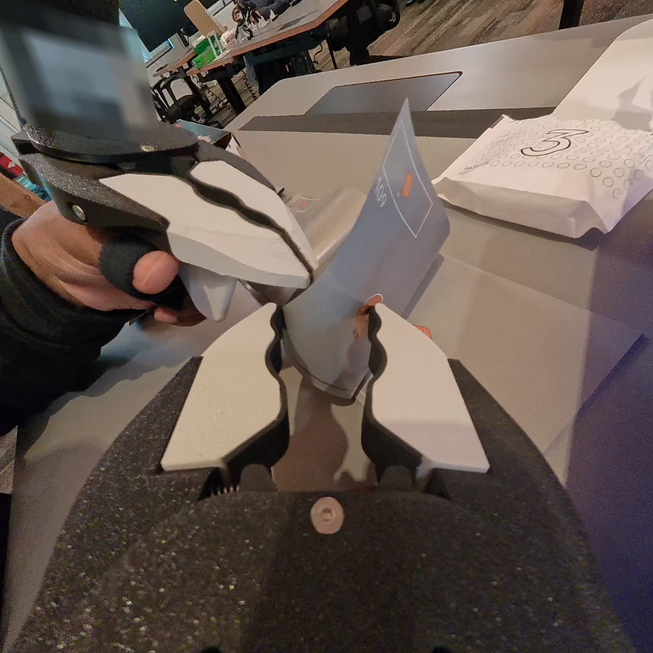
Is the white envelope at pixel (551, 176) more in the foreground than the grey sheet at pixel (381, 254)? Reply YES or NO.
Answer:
NO
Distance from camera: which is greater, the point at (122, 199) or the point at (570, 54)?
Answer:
Between the point at (570, 54) and the point at (122, 199), the one that lies farther from the camera is the point at (570, 54).
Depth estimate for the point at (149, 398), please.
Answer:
The estimated depth of the point at (149, 398) from the camera is 26.5 cm.
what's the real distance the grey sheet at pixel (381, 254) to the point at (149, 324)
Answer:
A string stretched from the grey sheet at pixel (381, 254) to the point at (149, 324) would measure 32.1 cm.
